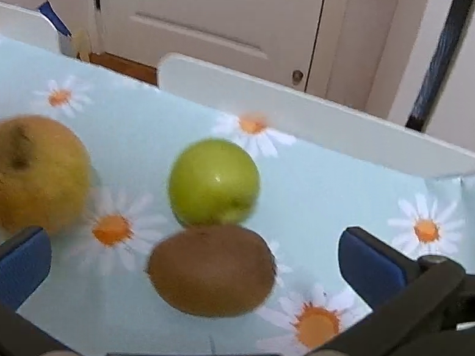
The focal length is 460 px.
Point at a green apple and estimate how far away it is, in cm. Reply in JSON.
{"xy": [215, 181], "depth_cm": 24.7}
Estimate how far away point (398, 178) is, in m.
0.30
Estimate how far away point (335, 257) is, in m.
0.26
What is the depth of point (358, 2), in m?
1.13
